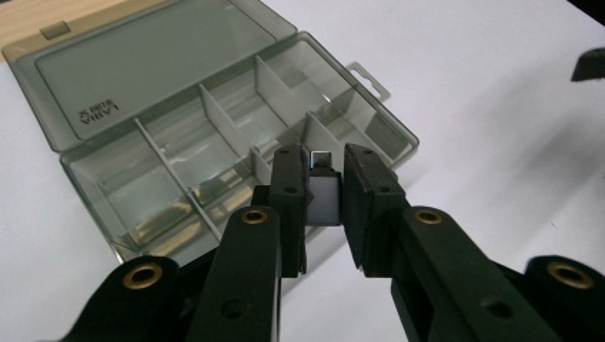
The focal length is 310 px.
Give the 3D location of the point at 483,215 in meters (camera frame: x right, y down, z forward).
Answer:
(0.147, 0.036, 0.250)

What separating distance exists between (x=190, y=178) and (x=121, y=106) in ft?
0.24

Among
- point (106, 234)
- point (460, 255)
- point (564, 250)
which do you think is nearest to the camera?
point (460, 255)

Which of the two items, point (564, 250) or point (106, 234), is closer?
point (106, 234)

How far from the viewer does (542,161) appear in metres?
0.28

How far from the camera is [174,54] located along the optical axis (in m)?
0.28

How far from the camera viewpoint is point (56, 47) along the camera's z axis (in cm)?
26.1

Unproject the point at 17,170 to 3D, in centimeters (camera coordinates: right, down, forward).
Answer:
(-20.1, -0.1, 21.7)

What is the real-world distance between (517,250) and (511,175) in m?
0.07

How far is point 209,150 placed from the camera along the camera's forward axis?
24.1 centimetres

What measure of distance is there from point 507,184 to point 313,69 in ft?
0.64

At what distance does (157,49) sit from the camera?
0.28 meters

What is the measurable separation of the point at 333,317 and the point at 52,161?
0.746ft

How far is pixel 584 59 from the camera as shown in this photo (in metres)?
0.23

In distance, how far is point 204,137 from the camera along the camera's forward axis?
0.24 m

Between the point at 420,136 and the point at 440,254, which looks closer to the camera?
the point at 440,254

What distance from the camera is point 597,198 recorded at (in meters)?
0.27
